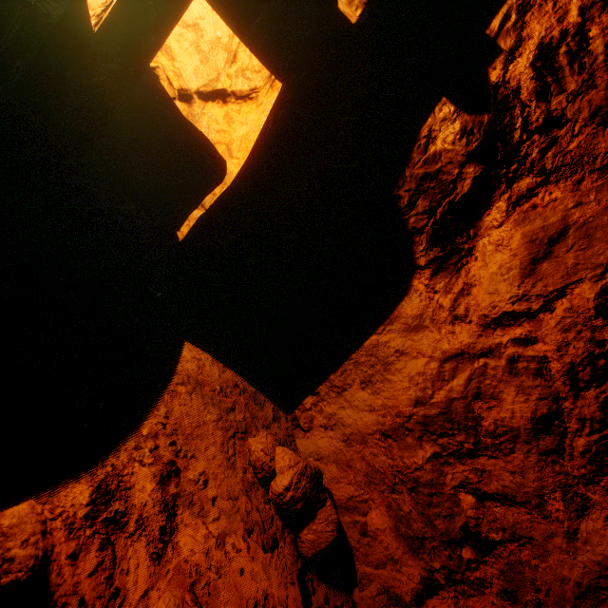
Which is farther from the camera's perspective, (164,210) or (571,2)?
(164,210)

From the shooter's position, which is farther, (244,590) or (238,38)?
(238,38)

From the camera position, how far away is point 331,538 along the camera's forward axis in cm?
141

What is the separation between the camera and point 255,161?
182 cm

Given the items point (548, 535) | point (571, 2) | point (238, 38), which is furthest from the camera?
point (238, 38)

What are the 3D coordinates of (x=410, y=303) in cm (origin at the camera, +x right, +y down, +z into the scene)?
(58, 0, 165)

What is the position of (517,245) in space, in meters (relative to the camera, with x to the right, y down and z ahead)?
(0.96, -0.26, 1.37)

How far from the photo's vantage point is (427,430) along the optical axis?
149 cm

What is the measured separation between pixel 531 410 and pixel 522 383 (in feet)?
0.39

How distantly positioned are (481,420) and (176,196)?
93.4 inches

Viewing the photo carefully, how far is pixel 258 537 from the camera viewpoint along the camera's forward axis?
128cm

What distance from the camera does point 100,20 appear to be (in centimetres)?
119

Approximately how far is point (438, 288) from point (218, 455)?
1.35 meters

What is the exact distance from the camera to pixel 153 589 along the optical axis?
87cm

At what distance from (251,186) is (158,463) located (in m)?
1.50

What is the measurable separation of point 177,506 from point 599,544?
65.2 inches

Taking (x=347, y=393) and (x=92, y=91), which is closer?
(x=92, y=91)

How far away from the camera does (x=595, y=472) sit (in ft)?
4.09

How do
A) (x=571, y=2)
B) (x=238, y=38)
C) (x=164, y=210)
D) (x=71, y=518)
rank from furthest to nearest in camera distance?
(x=164, y=210), (x=238, y=38), (x=571, y=2), (x=71, y=518)

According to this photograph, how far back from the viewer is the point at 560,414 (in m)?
1.30

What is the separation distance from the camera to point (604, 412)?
1.25m

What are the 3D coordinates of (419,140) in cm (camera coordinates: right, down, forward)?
(52, -73, 136)

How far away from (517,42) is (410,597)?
2.38 metres
